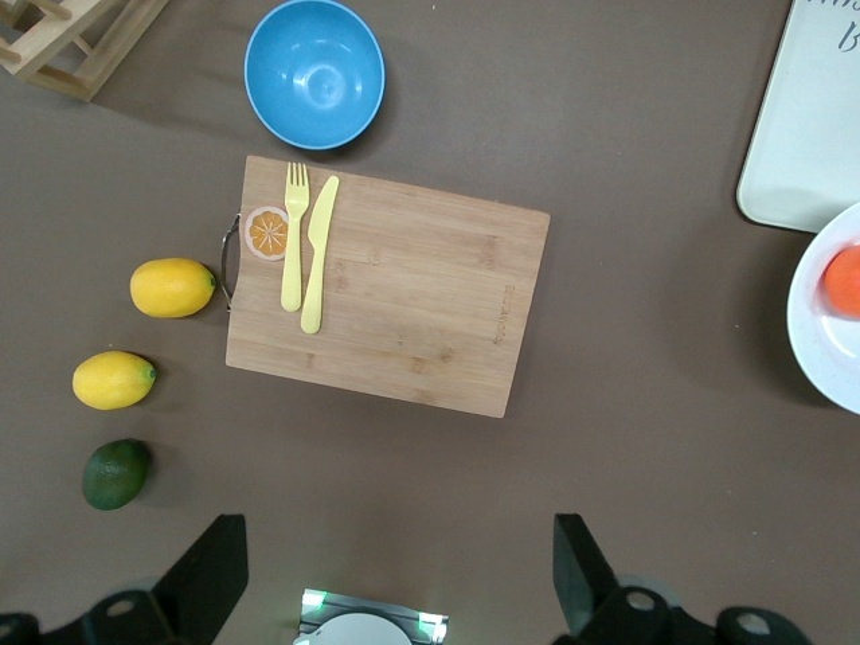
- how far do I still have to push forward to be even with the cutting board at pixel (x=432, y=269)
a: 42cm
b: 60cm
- a
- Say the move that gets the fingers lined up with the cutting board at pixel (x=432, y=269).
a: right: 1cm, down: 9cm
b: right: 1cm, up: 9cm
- b
